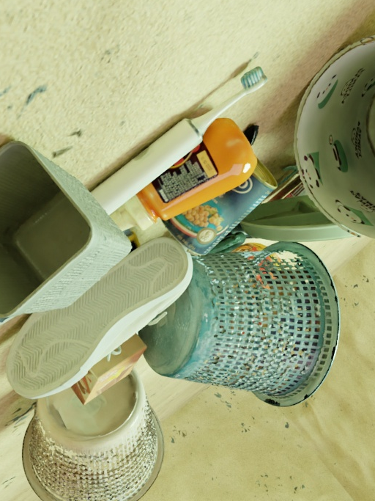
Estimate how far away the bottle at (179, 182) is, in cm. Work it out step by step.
Edges: (123, 230), (238, 125)
Physical size ≈ 14.5 cm
Size in pixels = √((238 - 123)² + (230 - 125)²) = 156 px
Focal length ≈ 670 px
Distance from the camera = focal length × physical size / size in pixels = 670 × 14.5 / 156 = 62.3 cm
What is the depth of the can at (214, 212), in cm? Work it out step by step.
Edges: (179, 241), (274, 177)
Physical size ≈ 12.1 cm
Size in pixels = √((274 - 179)² + (241 - 177)²) = 115 px
Distance from the camera = focal length × physical size / size in pixels = 670 × 12.1 / 115 = 70.5 cm
